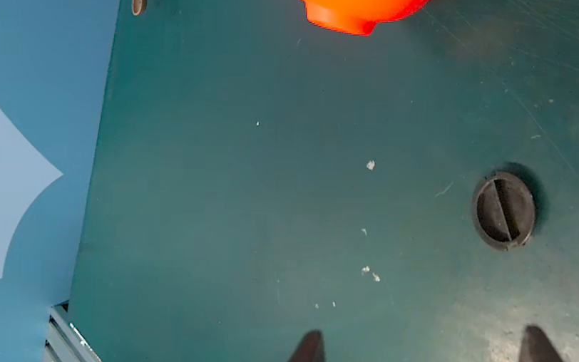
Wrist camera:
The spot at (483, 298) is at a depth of 0.240 m.
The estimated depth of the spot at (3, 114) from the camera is 0.670 m.
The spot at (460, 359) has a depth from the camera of 0.251 m.
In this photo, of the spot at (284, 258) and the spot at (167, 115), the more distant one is the spot at (167, 115).
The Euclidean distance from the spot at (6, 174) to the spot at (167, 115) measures 0.264 m.
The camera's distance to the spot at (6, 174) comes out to 0.691 m.
